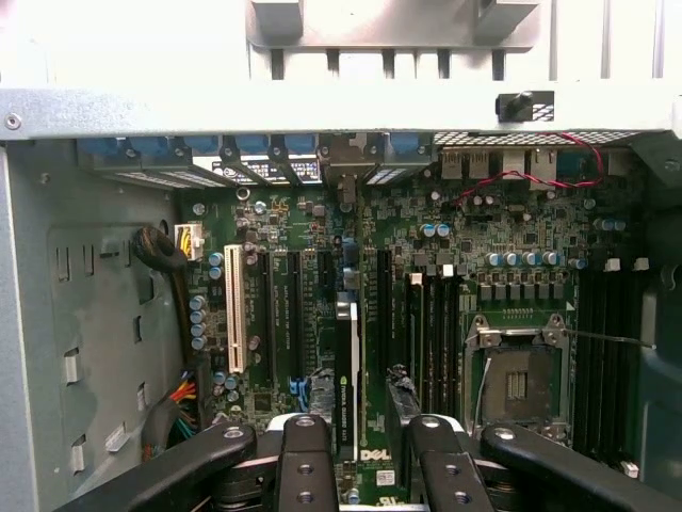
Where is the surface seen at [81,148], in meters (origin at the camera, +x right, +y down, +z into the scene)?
(-0.108, -0.047, 0.173)

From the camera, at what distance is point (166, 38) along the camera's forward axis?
0.952 feet

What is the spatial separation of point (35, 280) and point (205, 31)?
0.218m

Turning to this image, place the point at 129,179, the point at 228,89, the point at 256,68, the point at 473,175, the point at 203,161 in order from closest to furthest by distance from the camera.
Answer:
the point at 228,89 → the point at 203,161 → the point at 129,179 → the point at 473,175 → the point at 256,68

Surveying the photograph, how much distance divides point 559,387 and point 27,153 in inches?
13.34

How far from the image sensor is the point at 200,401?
0.899ft

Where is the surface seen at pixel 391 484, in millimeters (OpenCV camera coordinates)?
(38, 164, 306)

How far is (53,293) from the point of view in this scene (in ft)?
0.533

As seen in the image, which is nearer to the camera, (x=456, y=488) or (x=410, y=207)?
(x=456, y=488)

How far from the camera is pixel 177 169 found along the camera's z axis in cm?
18.2

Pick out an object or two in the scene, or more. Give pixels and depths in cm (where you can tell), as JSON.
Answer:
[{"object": "motherboard", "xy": [510, 245], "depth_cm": 29.3}, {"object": "empty CPU socket", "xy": [519, 378], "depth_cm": 30.0}, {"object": "gpu", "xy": [343, 396]}]

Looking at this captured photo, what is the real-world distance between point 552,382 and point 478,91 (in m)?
0.245

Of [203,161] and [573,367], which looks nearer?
[203,161]

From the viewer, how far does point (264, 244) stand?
28.9 centimetres

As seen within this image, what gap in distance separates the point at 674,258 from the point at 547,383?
11.7 centimetres

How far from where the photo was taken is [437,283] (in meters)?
0.288

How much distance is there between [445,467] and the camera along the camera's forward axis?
0.086m

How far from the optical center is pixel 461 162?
272mm
